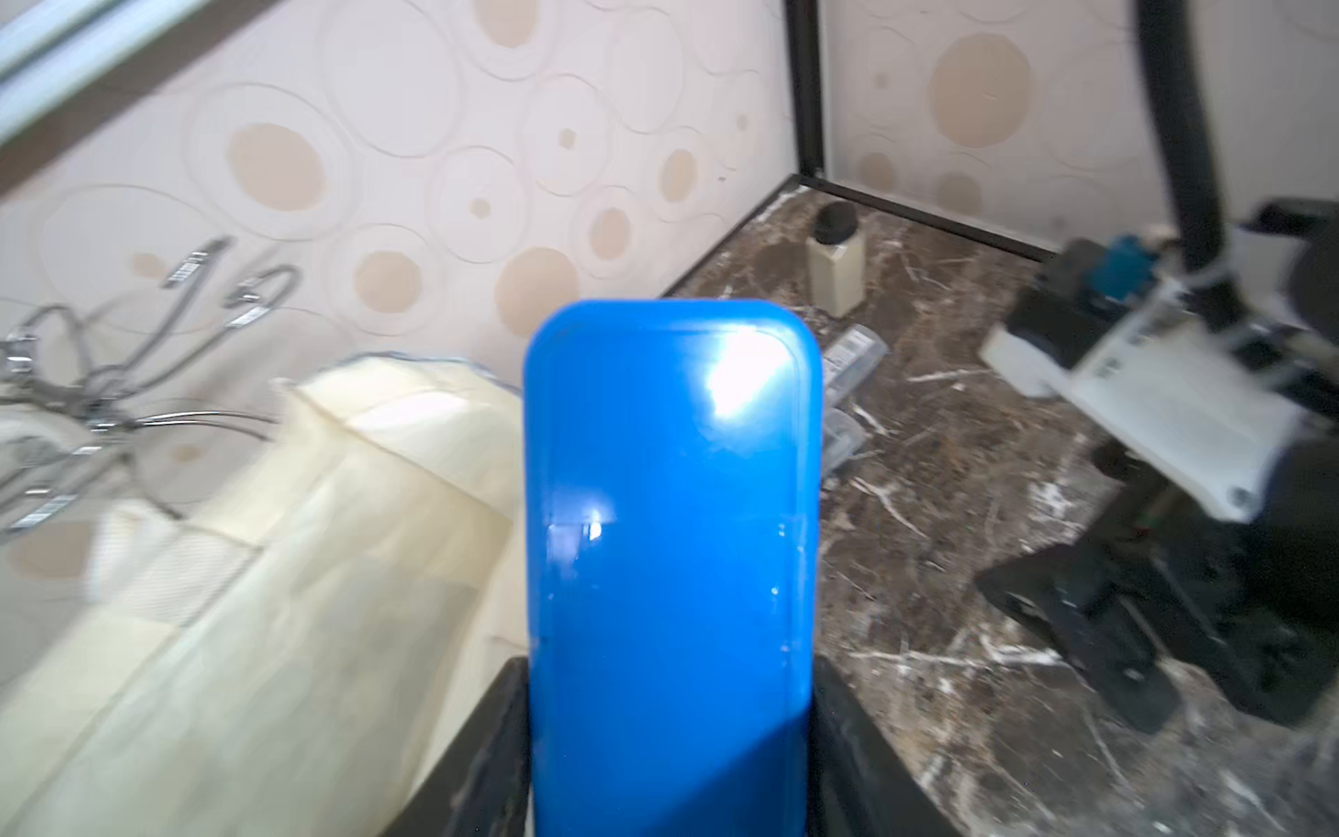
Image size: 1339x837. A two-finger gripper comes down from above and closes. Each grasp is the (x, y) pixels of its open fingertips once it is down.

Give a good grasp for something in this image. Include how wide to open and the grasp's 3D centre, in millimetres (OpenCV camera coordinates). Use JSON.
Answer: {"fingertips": [[797, 249], [876, 243]], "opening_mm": 74, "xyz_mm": [169, -157, 461]}

